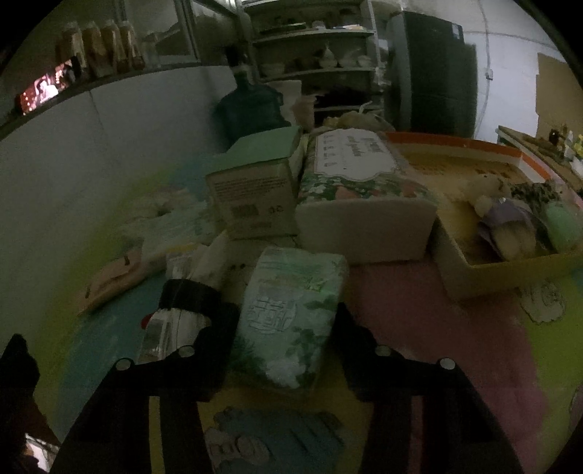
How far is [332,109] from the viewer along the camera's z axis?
1507 mm

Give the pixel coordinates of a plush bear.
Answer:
(507, 226)

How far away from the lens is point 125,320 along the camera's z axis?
0.497 ft

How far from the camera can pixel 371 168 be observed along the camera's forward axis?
0.127 m

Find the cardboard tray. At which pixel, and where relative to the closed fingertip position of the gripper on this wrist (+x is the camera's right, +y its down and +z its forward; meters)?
(474, 270), offset (0.100, -0.025, -0.039)

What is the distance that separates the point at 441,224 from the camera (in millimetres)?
115

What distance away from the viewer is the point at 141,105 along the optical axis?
37.9 cm

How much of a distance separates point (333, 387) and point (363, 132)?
201 mm

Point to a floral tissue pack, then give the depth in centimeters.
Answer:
(364, 204), 11.2 centimeters

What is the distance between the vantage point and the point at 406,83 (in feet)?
4.002

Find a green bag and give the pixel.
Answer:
[565,226]

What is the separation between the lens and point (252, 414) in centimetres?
9.4

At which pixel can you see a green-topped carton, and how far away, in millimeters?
(255, 190), 154 millimeters

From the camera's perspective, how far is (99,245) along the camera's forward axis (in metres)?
0.261

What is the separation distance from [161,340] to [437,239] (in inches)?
6.98

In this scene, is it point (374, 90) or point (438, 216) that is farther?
point (374, 90)

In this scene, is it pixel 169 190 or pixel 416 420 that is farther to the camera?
pixel 169 190

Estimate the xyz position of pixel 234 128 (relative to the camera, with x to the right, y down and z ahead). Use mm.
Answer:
(-224, -505, 833)

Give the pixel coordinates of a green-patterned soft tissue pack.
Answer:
(292, 314)

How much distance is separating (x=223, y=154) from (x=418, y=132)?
190.2 centimetres

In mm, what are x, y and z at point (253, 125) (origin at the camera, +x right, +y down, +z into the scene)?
(-138, -505, 821)

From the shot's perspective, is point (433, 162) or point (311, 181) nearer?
point (311, 181)

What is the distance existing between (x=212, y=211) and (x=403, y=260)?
15.9cm
